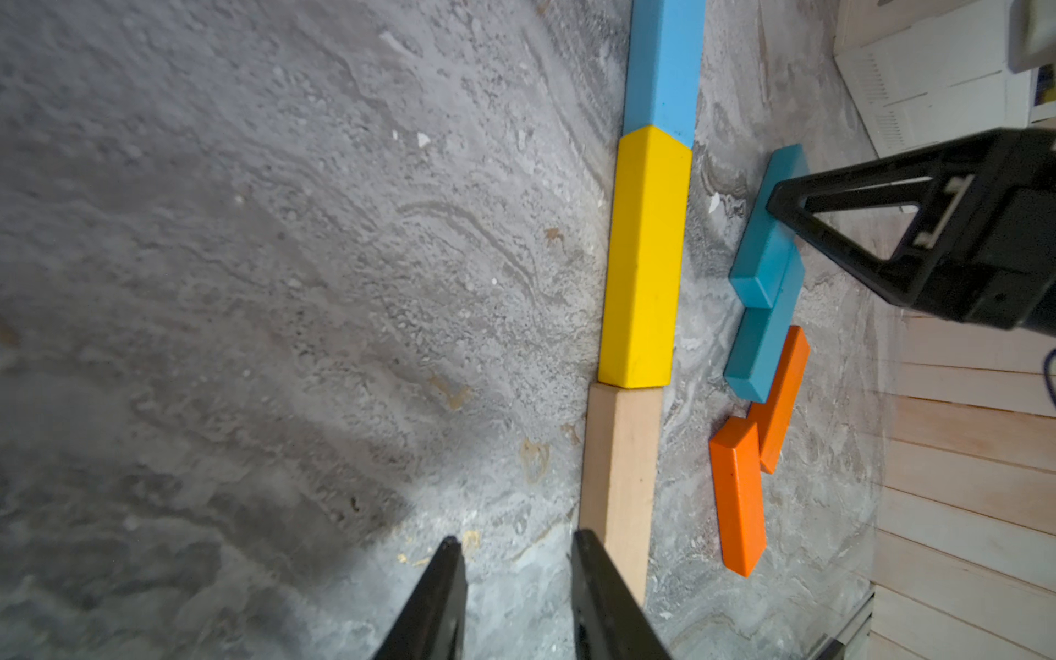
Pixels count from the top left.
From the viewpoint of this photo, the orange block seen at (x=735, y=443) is 7.9in away.
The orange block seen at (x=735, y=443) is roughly 1.1in across.
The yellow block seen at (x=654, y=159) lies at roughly 5.2in from the camera.
